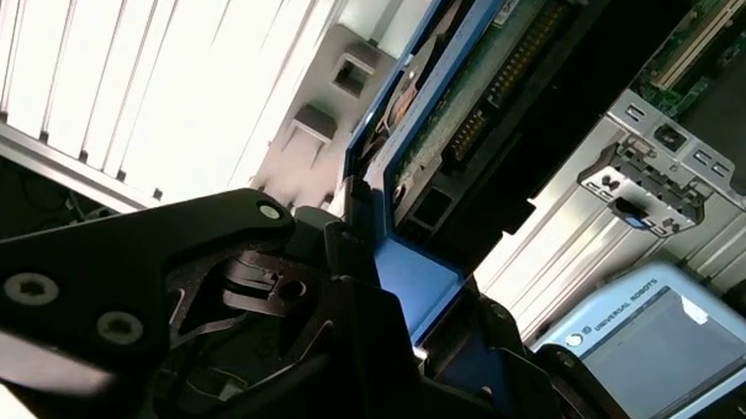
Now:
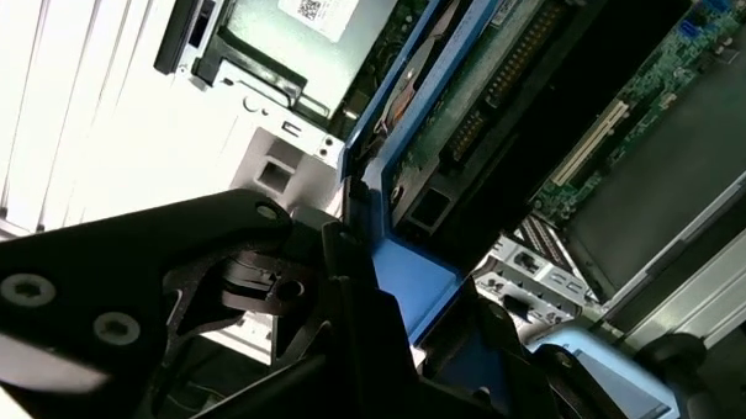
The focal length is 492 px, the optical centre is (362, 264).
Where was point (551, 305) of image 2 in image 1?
[672, 207]
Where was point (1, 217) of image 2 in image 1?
[42, 141]
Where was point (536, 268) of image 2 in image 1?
[682, 141]
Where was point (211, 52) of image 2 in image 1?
out of view
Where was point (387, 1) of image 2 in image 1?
out of view
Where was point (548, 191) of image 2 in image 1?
[646, 100]
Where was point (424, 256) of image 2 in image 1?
moved
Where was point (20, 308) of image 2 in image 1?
on the gripper
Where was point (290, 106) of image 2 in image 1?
out of view
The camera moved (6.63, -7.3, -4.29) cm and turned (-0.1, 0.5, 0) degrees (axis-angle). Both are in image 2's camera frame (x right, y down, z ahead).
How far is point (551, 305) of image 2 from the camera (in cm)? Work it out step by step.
Match in image 1: (672, 207)
Lens distortion: small
With the camera's turn undone = (672, 207) rotated by (0.1, -0.5, 0) degrees = (666, 206)
Disparity in x = 666 − 551 = 115 px
Pixels from centre = 666 − 362 = 304 px
Depth = (focal length × move right − pixels from centre × move ahead) ÷ disparity = (492 × 6.63 − 304 × (-4.29)) ÷ 115 = (3261.96 − (-1304.16)) ÷ 115 = 4566.12 ÷ 115 = 39.7 cm
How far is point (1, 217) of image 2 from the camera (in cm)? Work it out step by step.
Match in image 1: (42, 141)
Lens distortion: small
With the camera's turn undone = (42, 141) rotated by (0.1, -0.5, 0) degrees = (36, 139)
Disparity in y = 139 − 217 = -78 px
Pixels from centre = 139 − 264 = -125 px
Depth = (focal length × move down − pixels from centre × move ahead) ÷ disparity = (492 × (-7.3) − (-125) × (-4.29)) ÷ (-78) = (-3591.6 − 536.25) ÷ (-78) = -4127.85 ÷ (-78) = 52.9 cm
